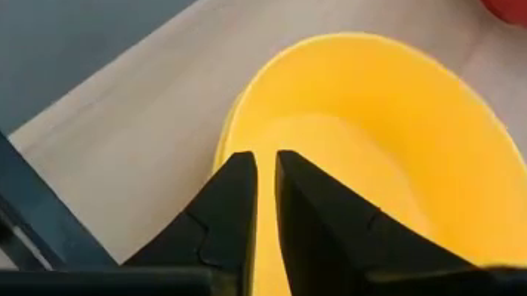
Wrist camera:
Operator: Would the yellow bowl near (351, 101) need to be nudged right or left to be horizontally centred in the image?
Robot: left
Operator: If the gripper were moved 6 centimetres forward, would its fingertips pass beyond the yellow bowl near (351, 101)? (Y/N)
Robot: N
